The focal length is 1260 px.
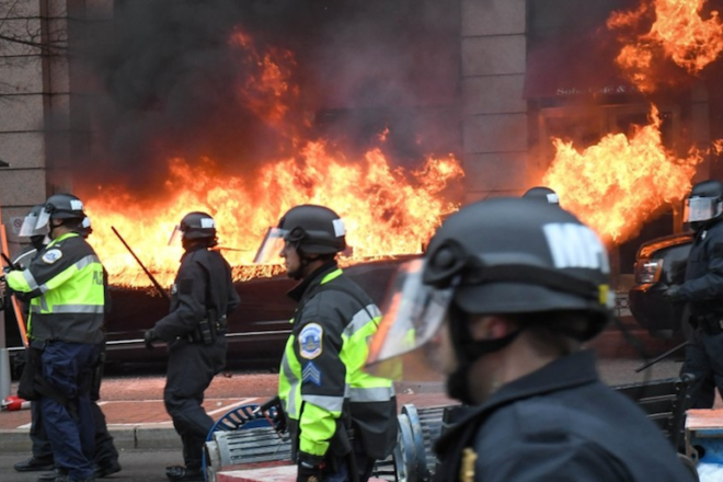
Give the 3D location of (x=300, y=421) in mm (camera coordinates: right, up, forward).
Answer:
(-192, -568, 3987)

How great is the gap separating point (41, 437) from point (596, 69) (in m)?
9.31

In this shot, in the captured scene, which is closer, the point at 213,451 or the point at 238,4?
the point at 213,451

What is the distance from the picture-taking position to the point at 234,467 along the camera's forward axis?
4.95 metres

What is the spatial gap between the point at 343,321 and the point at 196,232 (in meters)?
3.96

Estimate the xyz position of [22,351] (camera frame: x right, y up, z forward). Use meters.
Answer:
(-3.05, -0.99, 11.40)

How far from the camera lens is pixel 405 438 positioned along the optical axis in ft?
18.2

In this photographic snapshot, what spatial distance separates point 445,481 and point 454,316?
0.73ft

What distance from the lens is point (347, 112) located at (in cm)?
1645

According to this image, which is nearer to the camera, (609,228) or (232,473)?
(232,473)

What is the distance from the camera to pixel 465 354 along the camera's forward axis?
171 centimetres

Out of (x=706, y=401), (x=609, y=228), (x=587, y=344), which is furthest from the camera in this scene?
(x=609, y=228)

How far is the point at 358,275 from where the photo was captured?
1176 cm

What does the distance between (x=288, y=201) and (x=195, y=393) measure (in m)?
8.02

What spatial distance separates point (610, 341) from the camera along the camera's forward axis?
386 centimetres

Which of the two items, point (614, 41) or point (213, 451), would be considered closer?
point (213, 451)

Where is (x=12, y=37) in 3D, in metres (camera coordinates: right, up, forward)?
(-3.84, 2.24, 13.93)

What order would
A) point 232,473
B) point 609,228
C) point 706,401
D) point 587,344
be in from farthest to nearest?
point 609,228 > point 706,401 > point 232,473 > point 587,344

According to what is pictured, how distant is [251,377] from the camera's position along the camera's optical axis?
12.1m

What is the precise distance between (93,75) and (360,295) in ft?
42.4

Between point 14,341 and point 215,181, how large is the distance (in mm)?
4448

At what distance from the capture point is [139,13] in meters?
16.7

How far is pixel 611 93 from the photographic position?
15318mm
